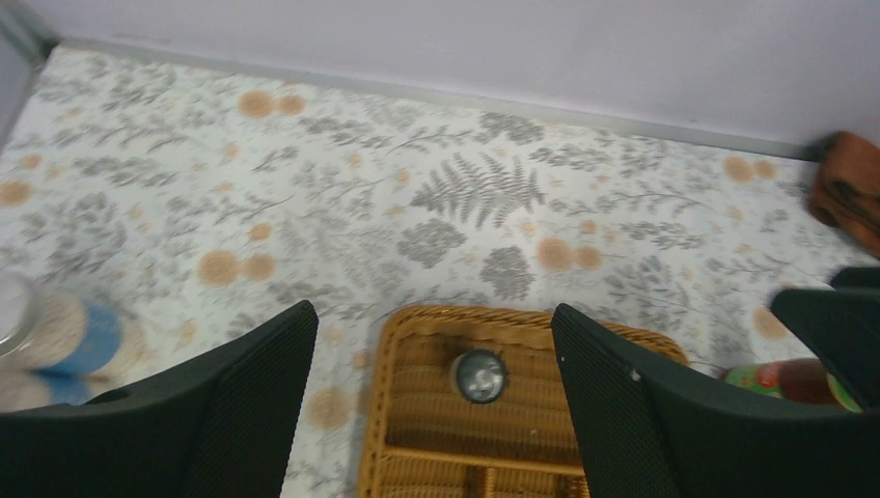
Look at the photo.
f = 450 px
Relative to my fingers, the blue-labelled shaker seen at (64, 334) is on my left.
The image puts the tray seen at (376, 415) at a depth of 0.367 m.
The forward distance from the fingertips along the approach axis to the red bottle seen at (793, 380) is 0.082 m.
